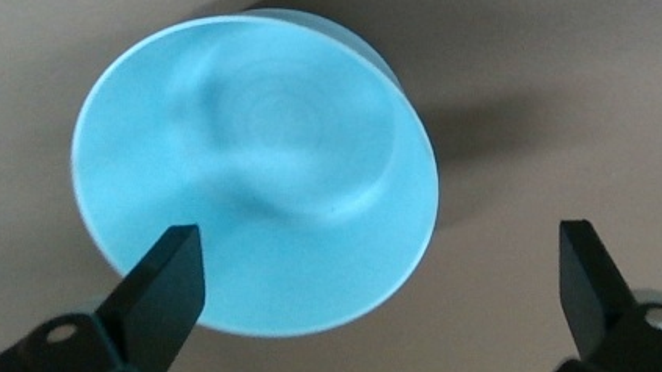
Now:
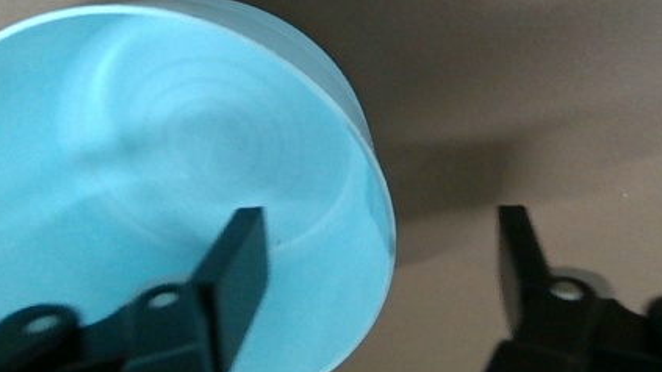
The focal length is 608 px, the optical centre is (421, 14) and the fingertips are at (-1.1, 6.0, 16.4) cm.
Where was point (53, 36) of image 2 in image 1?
[166, 46]
